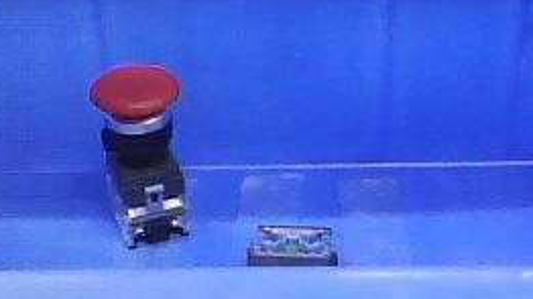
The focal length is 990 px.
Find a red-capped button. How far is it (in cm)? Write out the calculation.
Pixel: (135, 92)
Opposite edges: (90, 93), (180, 93)
Apparent size = 180 − 90 = 90 px
Real size ≈ 3.7 cm
Depth = focal length × real size ÷ apparent size = 990 × 3.7 ÷ 90 = 40.7 cm
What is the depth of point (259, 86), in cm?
46.9
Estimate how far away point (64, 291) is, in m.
0.169
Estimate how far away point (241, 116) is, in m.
0.477
